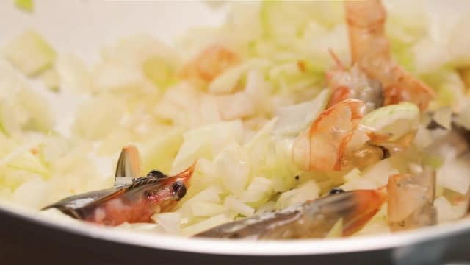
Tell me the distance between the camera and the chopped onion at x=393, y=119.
27.4 cm
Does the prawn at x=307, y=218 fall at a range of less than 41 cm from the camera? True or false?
true
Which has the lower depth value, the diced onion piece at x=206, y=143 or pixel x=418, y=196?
pixel x=418, y=196
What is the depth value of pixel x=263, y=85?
32.9 cm
